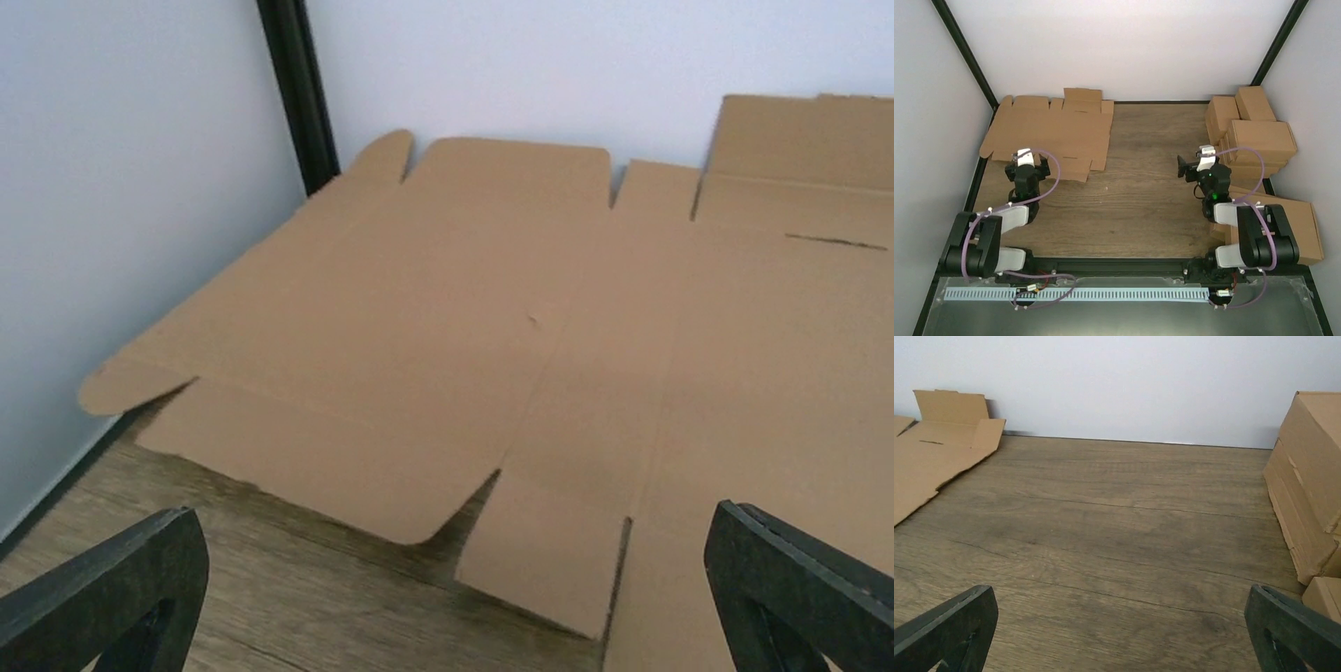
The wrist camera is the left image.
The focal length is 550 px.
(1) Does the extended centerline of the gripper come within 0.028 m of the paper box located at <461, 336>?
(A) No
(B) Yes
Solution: (A)
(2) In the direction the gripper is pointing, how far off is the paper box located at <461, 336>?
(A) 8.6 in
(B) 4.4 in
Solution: (A)
